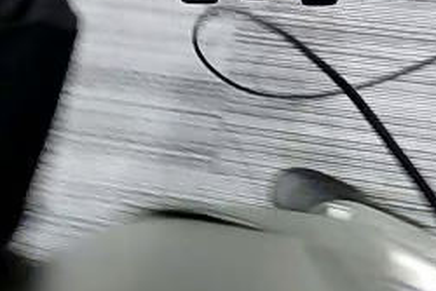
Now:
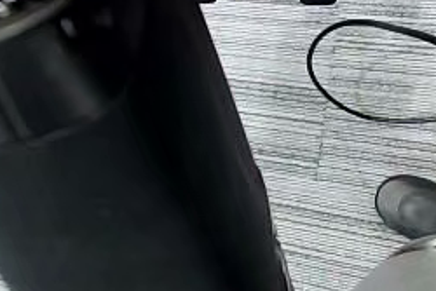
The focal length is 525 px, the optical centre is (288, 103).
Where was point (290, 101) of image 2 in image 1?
[192, 96]
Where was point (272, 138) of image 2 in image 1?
[172, 132]
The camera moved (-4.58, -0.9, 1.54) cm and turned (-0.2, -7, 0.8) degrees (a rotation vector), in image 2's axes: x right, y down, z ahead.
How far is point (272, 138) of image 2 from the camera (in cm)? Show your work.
In image 1: (172, 132)
Lens distortion: small
Without the rotation = (172, 132) rotated by (0.2, 7, -0.8) degrees = (238, 131)
Shift in x = 238 - 272 = -34 px
Pixels from centre = 238 - 288 = -50 px
Depth = (focal length · move right - pixels from centre · move ahead) / shift = (525 · (-4.58) - (-50) · 1.54) / (-34) = (-2404.5 - (-77)) / (-34) = -2327.5 / (-34) = 68.5 cm
